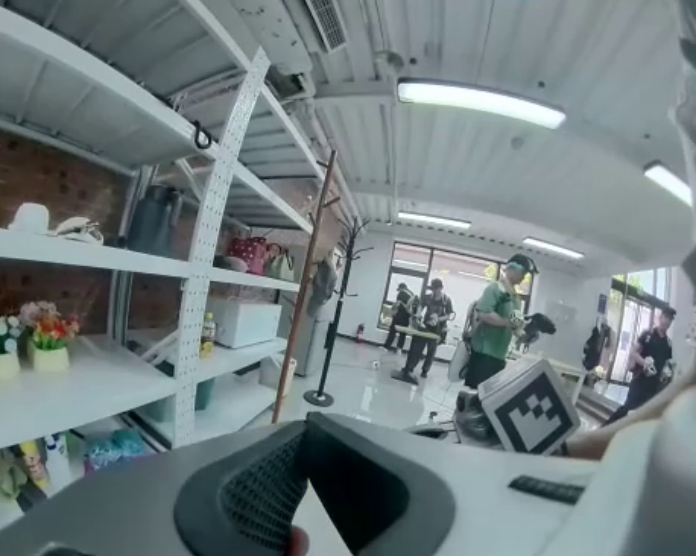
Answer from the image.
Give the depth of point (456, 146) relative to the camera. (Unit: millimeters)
Its depth is about 2445mm.
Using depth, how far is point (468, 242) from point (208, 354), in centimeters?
approx 580cm
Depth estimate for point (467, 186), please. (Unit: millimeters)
3208mm.
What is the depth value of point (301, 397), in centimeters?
Roughly 192cm from the viewpoint.
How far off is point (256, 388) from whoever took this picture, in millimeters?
1538mm.
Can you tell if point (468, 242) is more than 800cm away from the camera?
no
